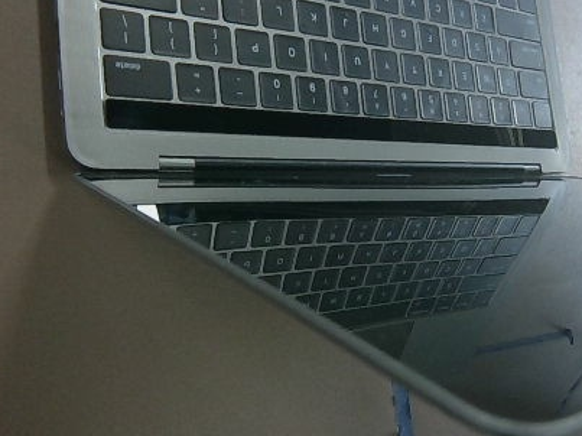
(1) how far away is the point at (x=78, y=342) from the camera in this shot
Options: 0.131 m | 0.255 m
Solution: 0.255 m
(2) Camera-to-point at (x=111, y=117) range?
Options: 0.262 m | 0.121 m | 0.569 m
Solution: 0.262 m
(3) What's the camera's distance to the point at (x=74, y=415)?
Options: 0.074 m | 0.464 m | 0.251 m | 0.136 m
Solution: 0.251 m
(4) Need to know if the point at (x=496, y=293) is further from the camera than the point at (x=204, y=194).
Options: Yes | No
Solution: No
